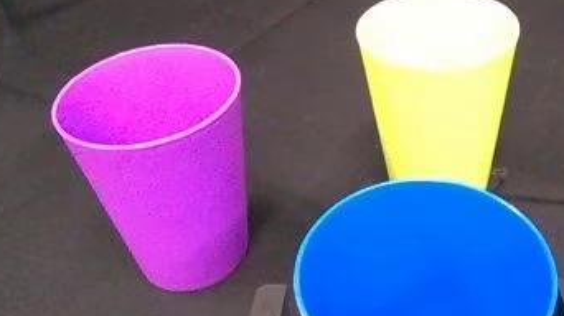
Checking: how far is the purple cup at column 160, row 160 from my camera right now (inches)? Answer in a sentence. The camera sees the purple cup at column 160, row 160 at a depth of 8.1 in.
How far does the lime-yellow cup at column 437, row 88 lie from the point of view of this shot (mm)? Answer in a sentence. The lime-yellow cup at column 437, row 88 appears at a camera distance of 234 mm.
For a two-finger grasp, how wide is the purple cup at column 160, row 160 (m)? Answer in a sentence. In reality, the purple cup at column 160, row 160 is 0.057 m wide.
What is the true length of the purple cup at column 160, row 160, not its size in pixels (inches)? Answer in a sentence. Judging from the image, the purple cup at column 160, row 160 is about 3.6 in long.
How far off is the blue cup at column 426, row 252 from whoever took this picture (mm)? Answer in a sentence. Measured from the camera, the blue cup at column 426, row 252 is 184 mm away.
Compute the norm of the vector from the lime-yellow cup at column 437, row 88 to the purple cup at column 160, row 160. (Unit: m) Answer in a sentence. The purple cup at column 160, row 160 lies at a distance from the lime-yellow cup at column 437, row 88 of about 0.098 m.
